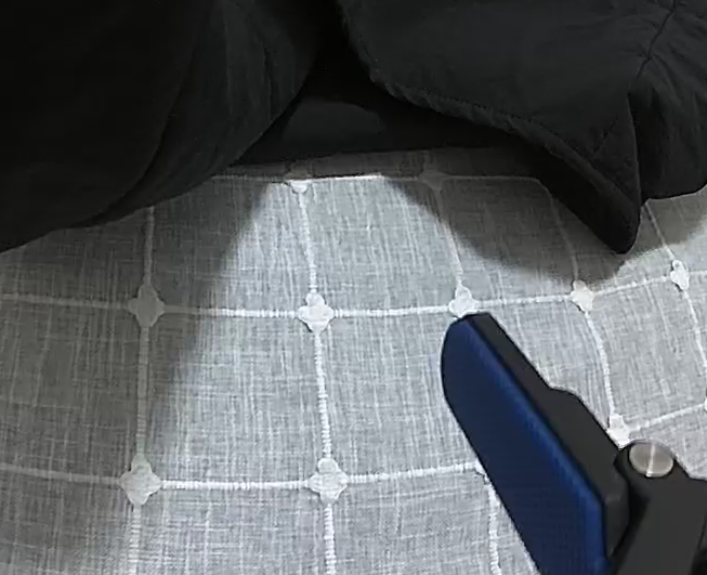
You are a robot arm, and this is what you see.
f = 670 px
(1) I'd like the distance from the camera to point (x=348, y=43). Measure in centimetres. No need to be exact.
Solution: about 28 centimetres
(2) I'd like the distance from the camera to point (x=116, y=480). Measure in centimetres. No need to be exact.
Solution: about 22 centimetres
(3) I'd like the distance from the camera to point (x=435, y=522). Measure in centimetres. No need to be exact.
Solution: about 24 centimetres
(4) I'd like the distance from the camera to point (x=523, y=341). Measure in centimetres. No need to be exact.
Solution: about 30 centimetres
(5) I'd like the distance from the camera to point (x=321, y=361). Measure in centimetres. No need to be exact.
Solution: about 26 centimetres
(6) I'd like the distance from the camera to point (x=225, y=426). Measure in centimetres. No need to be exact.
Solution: about 24 centimetres
